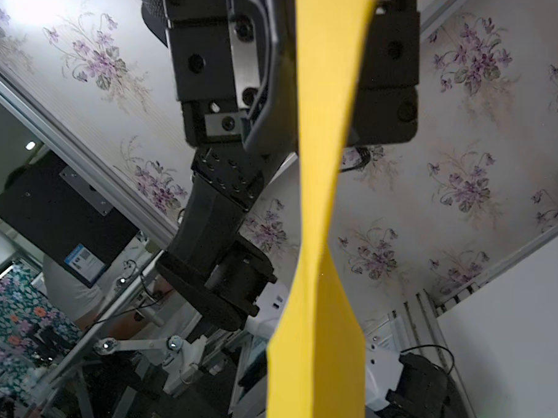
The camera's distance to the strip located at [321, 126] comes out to 75 millimeters.
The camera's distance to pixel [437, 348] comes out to 674 millimeters.
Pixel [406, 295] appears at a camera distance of 831 millimeters.
